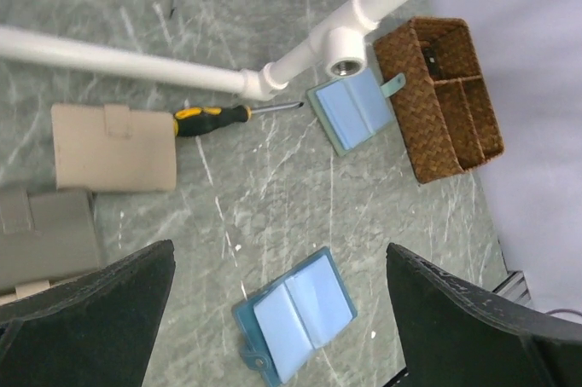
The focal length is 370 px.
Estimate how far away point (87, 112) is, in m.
0.326
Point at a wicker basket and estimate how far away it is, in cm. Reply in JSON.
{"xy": [441, 118], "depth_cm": 57.5}
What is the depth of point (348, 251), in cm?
52.0
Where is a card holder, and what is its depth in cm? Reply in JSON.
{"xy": [14, 238], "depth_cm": 28.4}
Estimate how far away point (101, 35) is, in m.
0.369
